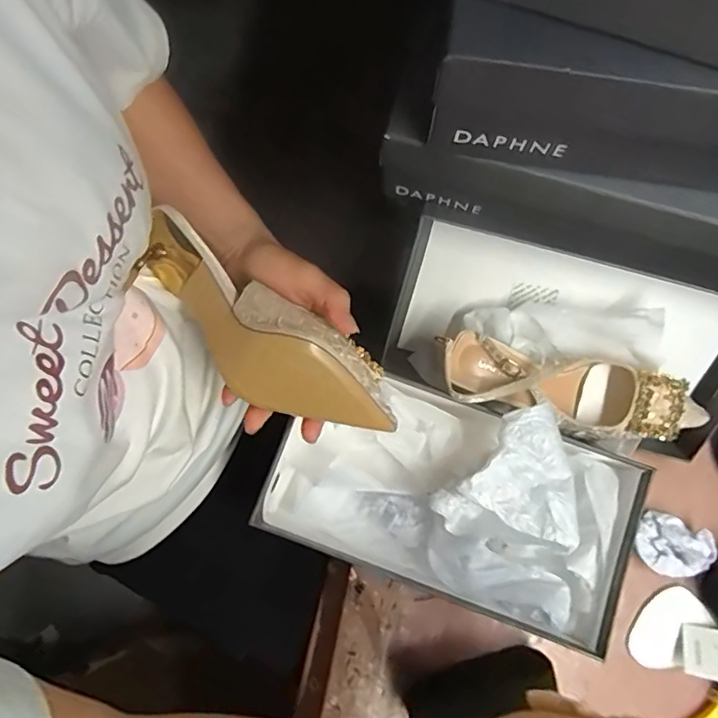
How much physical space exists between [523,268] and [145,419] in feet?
1.092

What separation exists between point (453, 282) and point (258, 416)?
0.219 metres

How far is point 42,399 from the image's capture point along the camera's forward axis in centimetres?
26.7

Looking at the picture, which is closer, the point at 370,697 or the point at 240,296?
the point at 240,296

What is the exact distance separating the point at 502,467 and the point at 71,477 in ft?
0.990

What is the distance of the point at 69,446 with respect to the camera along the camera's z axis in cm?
28.7

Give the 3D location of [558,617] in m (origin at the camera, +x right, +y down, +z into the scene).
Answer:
(0.158, 0.204, 0.431)

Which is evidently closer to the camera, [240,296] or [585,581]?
[240,296]

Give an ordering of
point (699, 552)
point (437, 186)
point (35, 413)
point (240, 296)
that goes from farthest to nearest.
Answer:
point (699, 552), point (437, 186), point (240, 296), point (35, 413)

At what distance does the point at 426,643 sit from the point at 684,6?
507mm

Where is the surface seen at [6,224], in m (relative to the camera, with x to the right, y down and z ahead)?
(-0.157, -0.060, 0.243)

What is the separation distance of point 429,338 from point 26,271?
0.357 metres

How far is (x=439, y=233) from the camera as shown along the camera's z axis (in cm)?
46.6

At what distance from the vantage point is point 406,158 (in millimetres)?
404

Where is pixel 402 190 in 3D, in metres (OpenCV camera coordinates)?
(0.037, -0.141, 0.454)

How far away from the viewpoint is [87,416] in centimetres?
29.3

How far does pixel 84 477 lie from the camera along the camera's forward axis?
30.8cm

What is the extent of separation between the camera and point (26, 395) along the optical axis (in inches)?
10.21

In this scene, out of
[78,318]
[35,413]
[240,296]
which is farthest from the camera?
[240,296]

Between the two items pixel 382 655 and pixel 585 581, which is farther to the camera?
pixel 382 655

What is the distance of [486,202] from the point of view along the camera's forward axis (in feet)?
1.437

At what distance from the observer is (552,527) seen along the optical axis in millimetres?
416

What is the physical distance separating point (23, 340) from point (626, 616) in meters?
0.537
